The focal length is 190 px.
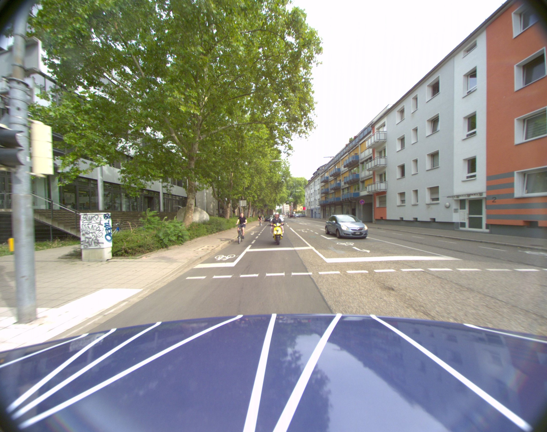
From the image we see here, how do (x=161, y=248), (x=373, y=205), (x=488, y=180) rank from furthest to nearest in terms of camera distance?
(x=373, y=205) → (x=488, y=180) → (x=161, y=248)

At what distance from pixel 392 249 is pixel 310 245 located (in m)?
3.73

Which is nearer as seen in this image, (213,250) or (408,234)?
(213,250)

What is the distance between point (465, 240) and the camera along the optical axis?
10659 mm

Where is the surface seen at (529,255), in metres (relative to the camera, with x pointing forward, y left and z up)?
(7.22, -9.59, -1.40)

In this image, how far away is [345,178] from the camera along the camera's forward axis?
3148cm

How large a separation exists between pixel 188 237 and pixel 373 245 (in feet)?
32.5

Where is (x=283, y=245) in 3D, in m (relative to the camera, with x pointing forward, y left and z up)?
(10.36, -0.46, -1.49)

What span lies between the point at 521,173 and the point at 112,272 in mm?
18221

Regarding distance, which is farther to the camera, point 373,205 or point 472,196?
point 373,205

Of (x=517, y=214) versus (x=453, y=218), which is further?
(x=453, y=218)

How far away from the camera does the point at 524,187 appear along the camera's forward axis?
32.6ft

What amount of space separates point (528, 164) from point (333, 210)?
32.9 meters

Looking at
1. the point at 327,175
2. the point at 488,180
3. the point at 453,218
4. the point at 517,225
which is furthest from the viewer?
the point at 327,175

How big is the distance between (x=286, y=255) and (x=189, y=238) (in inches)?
237

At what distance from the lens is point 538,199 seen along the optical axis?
9.05m

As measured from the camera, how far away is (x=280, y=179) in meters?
42.1

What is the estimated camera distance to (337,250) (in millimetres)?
8753

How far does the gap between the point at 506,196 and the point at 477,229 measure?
9.19 feet

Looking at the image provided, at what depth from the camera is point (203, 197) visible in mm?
39177

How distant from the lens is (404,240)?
11.5 metres

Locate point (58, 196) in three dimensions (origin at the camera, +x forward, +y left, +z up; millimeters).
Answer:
(16144, 18120, 1802)

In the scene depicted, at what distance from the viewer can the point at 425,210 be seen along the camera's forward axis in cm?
1596
